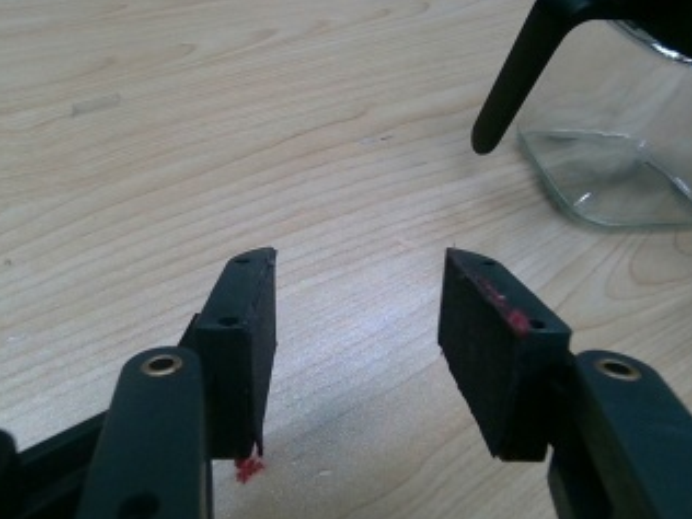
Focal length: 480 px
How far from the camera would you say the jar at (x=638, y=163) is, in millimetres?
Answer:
~224 millimeters
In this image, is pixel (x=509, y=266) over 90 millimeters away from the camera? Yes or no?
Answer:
yes
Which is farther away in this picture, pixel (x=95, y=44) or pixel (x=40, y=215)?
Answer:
pixel (x=95, y=44)
